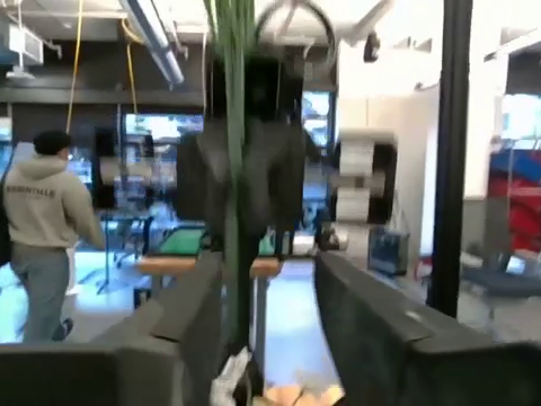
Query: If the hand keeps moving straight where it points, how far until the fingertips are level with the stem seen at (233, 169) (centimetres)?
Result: 9.4 centimetres.
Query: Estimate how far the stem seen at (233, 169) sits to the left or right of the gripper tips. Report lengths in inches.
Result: 0.4 inches to the left.
